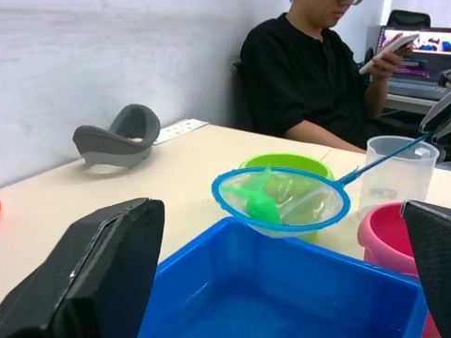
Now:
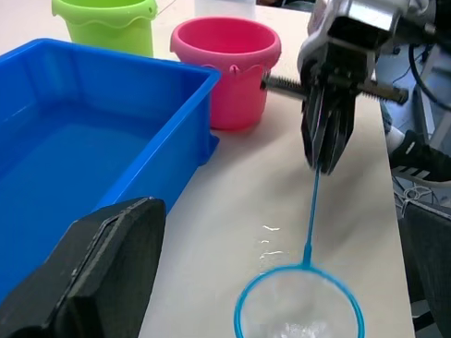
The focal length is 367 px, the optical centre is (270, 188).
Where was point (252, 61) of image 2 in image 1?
out of view
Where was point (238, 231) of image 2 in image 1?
out of view
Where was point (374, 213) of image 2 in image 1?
out of view
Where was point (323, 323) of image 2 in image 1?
out of view
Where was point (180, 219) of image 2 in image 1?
out of view
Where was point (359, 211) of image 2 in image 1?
out of view
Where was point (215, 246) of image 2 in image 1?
out of view
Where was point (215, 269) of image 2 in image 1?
out of view
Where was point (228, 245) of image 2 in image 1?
out of view
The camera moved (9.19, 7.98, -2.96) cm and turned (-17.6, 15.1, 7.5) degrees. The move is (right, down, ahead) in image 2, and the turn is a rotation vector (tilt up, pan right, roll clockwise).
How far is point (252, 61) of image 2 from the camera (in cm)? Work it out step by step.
In image 1: out of view, so can't triangulate
Depth by eye ≈ 33.5 cm
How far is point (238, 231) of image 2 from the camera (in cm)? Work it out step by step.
In image 1: out of view, so can't triangulate
Depth by eye ≈ 30.5 cm
